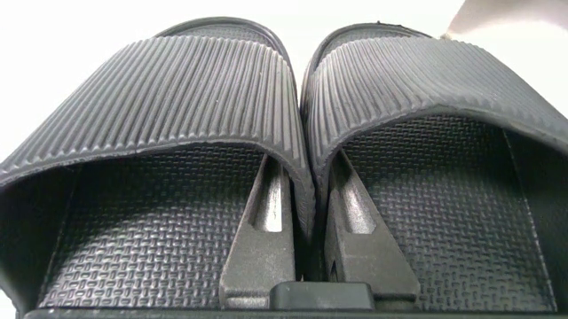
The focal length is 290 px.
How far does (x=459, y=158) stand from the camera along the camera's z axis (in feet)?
0.381

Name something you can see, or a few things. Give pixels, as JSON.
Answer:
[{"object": "black slippers", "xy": [177, 115]}]

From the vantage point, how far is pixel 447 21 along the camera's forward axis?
39.5cm

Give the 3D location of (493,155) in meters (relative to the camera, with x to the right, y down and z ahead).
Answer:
(0.085, 0.000, 0.116)

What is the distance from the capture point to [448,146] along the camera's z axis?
0.118 m

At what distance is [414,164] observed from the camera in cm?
11.3

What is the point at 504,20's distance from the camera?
1.125ft

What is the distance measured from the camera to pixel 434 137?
0.386ft

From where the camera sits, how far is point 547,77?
34.0cm

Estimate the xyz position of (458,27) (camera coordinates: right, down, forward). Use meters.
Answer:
(0.238, -0.175, 0.388)

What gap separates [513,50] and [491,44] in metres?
0.026

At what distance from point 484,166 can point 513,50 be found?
1.122 feet

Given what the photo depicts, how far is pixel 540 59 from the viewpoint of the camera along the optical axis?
1.104 ft
